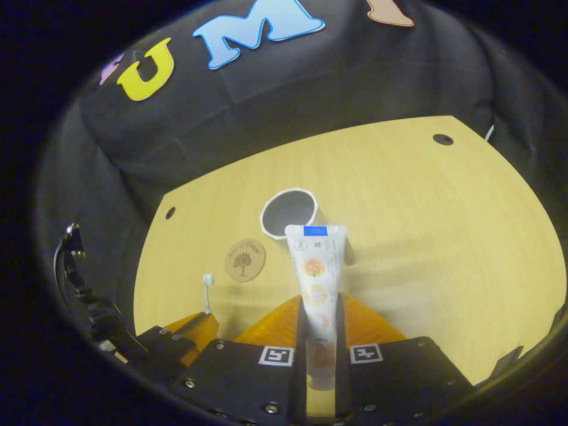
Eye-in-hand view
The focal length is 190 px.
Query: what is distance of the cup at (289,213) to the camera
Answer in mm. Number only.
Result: 292
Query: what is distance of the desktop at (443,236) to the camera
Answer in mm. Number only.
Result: 215
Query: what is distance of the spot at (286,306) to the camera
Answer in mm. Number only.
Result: 124
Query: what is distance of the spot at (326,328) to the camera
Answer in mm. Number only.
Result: 111
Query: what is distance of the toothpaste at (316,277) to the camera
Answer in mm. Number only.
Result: 123
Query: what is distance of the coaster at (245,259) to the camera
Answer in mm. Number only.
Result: 348
